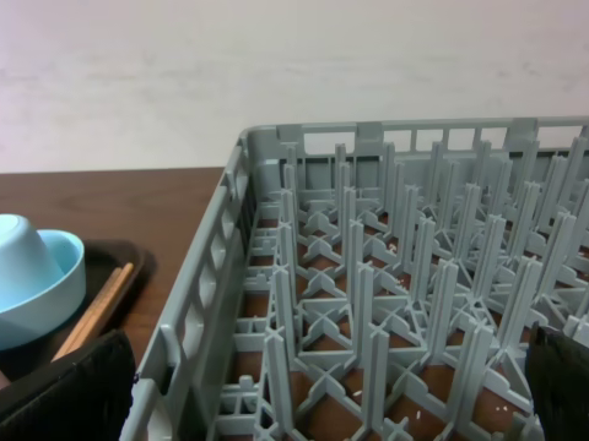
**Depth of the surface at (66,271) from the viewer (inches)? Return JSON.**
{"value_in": 14.6}

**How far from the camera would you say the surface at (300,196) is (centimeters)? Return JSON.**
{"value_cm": 47.7}

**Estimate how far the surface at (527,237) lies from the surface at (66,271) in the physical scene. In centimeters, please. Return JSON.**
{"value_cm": 42.1}

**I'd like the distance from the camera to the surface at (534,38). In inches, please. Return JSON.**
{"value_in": 19.5}

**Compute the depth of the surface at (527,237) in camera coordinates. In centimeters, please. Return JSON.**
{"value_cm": 35.4}

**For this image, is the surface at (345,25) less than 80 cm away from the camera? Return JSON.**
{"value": true}

